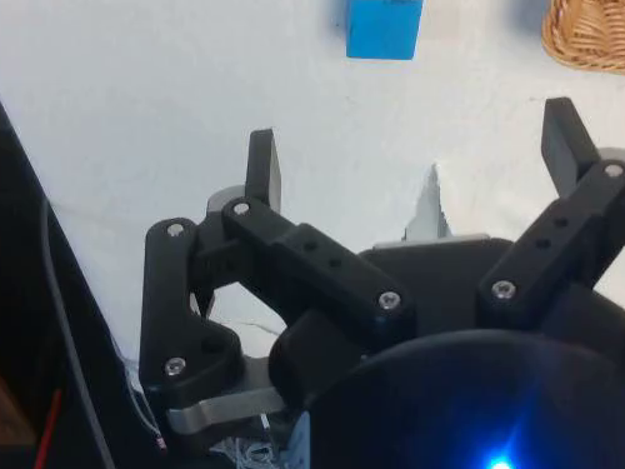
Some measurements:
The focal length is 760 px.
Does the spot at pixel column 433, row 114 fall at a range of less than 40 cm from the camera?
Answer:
no
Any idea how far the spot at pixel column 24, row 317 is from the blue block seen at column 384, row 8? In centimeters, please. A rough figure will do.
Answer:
Just about 99 cm.
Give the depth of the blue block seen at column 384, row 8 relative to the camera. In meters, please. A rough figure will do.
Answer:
It's about 0.52 m away.
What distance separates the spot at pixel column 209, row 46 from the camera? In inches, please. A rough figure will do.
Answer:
Depth: 24 in.
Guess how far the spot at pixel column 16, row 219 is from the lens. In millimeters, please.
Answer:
Roughly 1491 mm.
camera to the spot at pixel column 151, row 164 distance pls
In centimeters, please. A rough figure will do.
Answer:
Depth: 70 cm.
